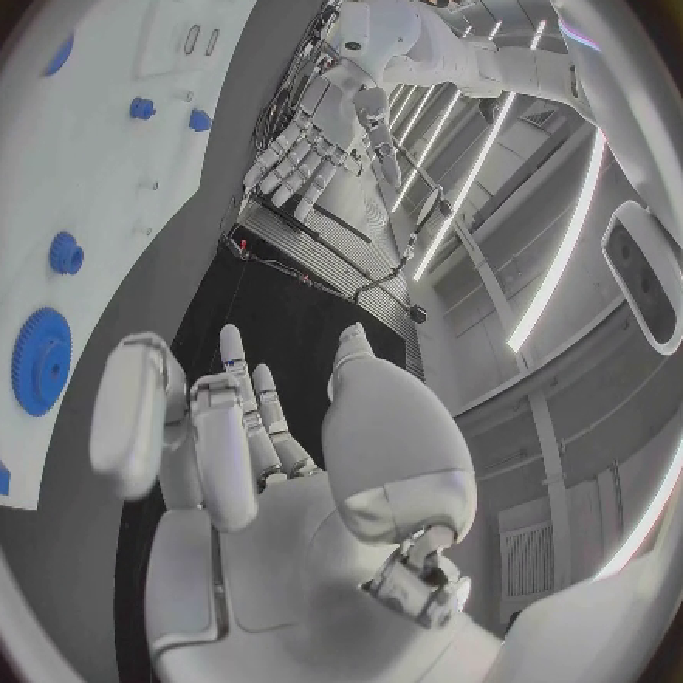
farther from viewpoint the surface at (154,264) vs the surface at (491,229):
The surface at (491,229).
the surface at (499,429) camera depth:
1.9 meters.
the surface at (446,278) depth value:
3.2 meters.
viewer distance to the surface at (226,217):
0.6 meters.
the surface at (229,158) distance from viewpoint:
0.3 meters.
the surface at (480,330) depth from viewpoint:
2.6 meters.
